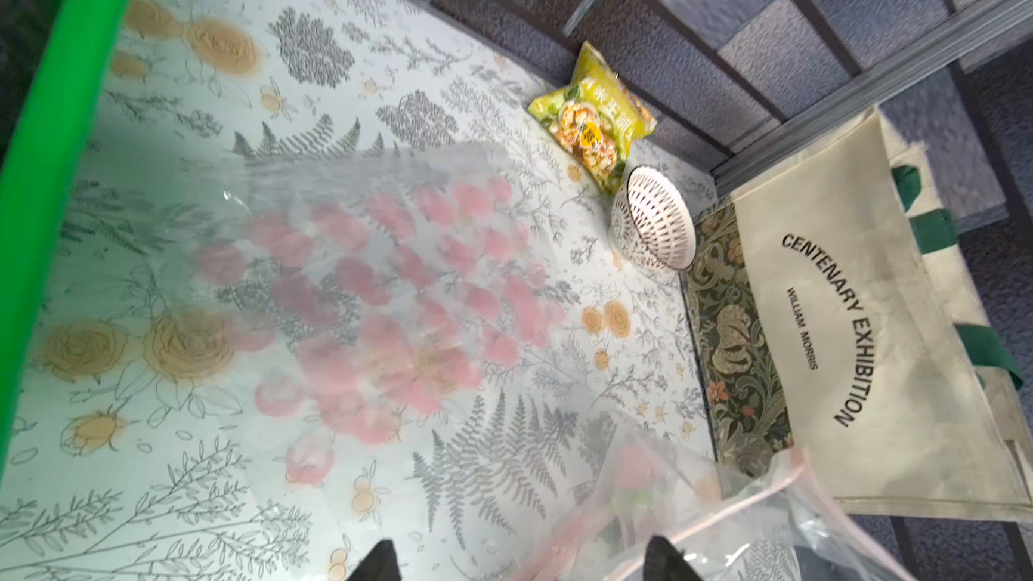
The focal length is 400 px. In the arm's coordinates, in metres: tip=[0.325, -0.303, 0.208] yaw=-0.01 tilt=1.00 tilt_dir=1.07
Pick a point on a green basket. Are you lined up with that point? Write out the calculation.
Green basket: at (79, 57)
Spot straight below the gripper: (332, 518)
Gap right in the image ≈ -0.131 m
Gap up in the image ≈ 0.151 m
Image right, in the arm's axes = (cos(yaw), sin(yaw)) = (cos(-0.01), sin(-0.01)) = (1.000, -0.010)
Image up, in the arm's axes = (-sin(yaw), cos(yaw)) = (0.010, 1.000)
Move = gap right × image right + gap up × image up = -0.131 × (1.000, -0.010) + 0.151 × (0.010, 1.000) = (-0.129, 0.152) m
Target = tip + move = (0.325, -0.303) + (-0.129, 0.152) = (0.196, -0.151) m
Length of the move = √((-0.129)² + 0.152²) = 0.199 m
Lined up (within 0.02 m)? 0.199 ≥ 0.02, so no
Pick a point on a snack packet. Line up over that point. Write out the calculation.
Snack packet: at (591, 114)
Spot straight below the gripper: (332, 518)
Gap right in the image ≈ 0.192 m
Gap up in the image ≈ 0.363 m
Image right, in the arm's axes = (cos(yaw), sin(yaw)) = (cos(-0.01), sin(-0.01)) = (1.000, -0.010)
Image up, in the arm's axes = (-sin(yaw), cos(yaw)) = (0.010, 1.000)
Move = gap right × image right + gap up × image up = 0.192 × (1.000, -0.010) + 0.363 × (0.010, 1.000) = (0.196, 0.361) m
Target = tip + move = (0.325, -0.303) + (0.196, 0.361) = (0.521, 0.058) m
Length of the move = √(0.196² + 0.361²) = 0.411 m
Already lined up (within 0.02 m)? 0.411 ≥ 0.02, so no
